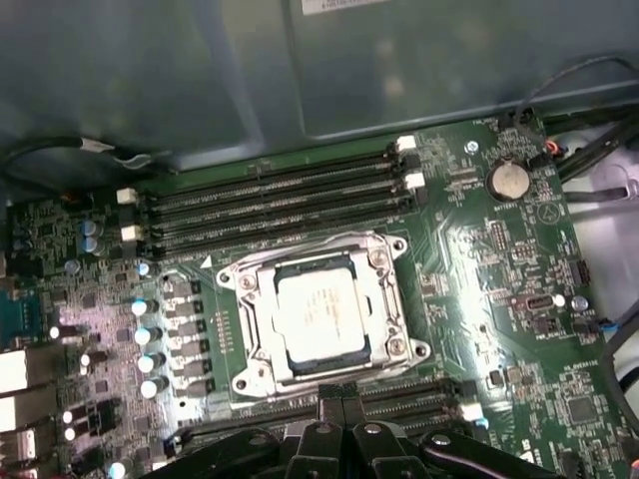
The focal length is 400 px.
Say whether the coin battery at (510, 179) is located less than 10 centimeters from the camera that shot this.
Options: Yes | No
No
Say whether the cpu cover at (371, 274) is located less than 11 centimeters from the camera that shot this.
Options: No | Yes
No
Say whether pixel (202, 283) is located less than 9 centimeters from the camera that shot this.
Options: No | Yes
No
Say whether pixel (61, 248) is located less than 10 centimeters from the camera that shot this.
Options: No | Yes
No
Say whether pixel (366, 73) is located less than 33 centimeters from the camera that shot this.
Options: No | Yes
Yes
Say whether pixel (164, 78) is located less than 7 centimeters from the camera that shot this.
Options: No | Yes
No
